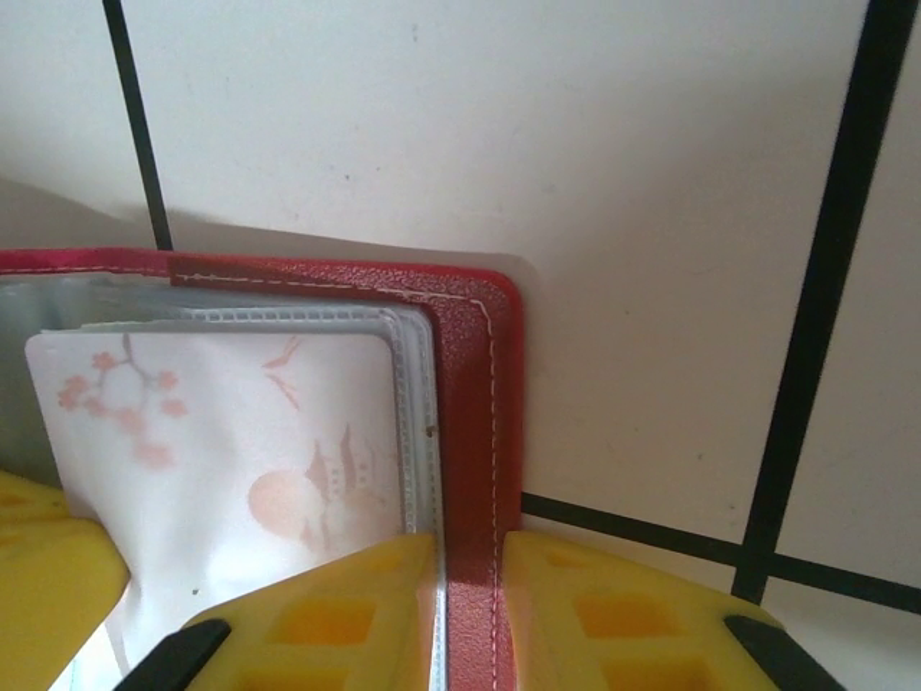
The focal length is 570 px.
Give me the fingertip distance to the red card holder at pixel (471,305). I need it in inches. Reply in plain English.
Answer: The separation between the fingertips and the red card holder at pixel (471,305) measures 1.7 in.
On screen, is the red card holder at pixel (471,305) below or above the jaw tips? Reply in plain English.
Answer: In the photo, the red card holder at pixel (471,305) is above the jaw tips.
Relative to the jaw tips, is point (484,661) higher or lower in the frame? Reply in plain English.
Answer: In the frame, point (484,661) appears lower than the jaw tips.
